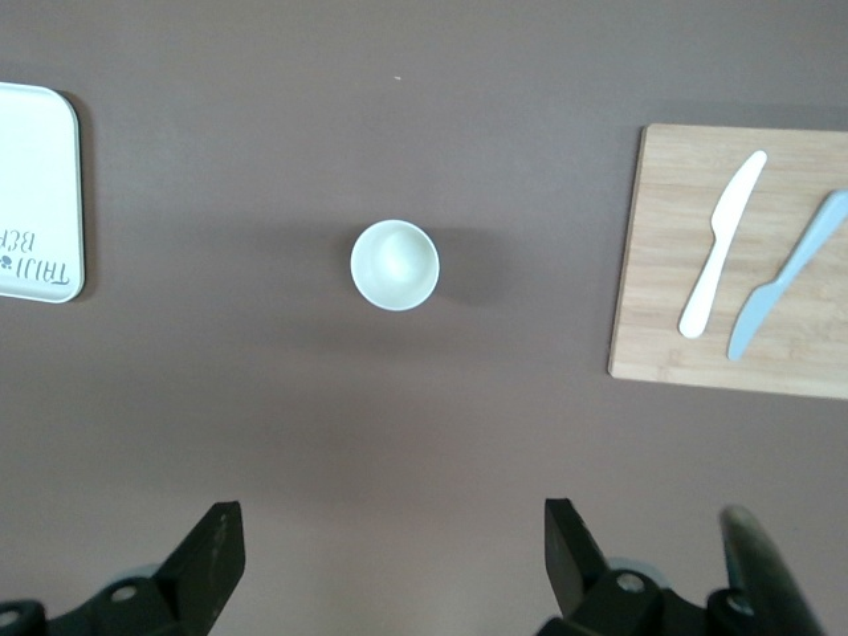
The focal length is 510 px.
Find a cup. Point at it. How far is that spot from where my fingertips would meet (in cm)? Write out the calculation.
Where the fingertips would meet: pixel (393, 506), depth ~ 16.4 cm
Cup: pixel (392, 257), depth ~ 48.6 cm
Ahead = object depth - fingertip depth = 48.6 - 16.4 = 32.2 cm
Right of the fingertips ~ -2.2 cm
Down from the fingertips ~ -11.9 cm
Distance = sqrt(ahead**2 + right**2 + down**2) = sqrt(32.2**2 + (-2.2)**2 + (-11.9)**2) = 34.4 cm
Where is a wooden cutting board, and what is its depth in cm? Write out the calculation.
Location: (796, 357)
Edge pixels: (728, 387), (746, 129)
Size in the image = sqrt((746 - 728)**2 + (387 - 129)**2) = 259 px
Real size ~ 23.6 cm
Depth = focal length * real size / size in the image = 510 * 23.6 / 259 = 46.5 cm
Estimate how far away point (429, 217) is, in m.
0.501
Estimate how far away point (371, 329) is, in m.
0.532
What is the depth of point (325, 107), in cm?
48.8
